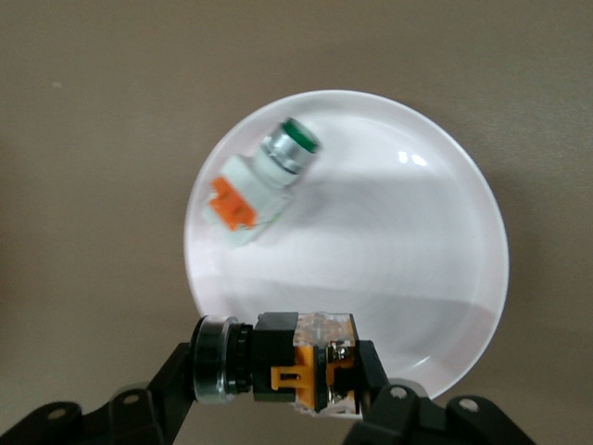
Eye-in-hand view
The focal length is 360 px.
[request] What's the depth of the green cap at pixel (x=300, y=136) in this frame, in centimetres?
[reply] Approx. 19.1 cm.
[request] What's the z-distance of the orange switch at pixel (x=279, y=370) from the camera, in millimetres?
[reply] Approx. 133 mm.
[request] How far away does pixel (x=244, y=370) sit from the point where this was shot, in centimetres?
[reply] Approx. 13.8 cm.
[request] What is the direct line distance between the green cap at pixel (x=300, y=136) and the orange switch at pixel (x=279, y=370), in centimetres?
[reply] Approx. 11.6 cm.
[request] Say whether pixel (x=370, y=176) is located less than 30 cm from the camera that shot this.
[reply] Yep.
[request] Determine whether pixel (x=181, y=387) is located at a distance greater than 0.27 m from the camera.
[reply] Nope.
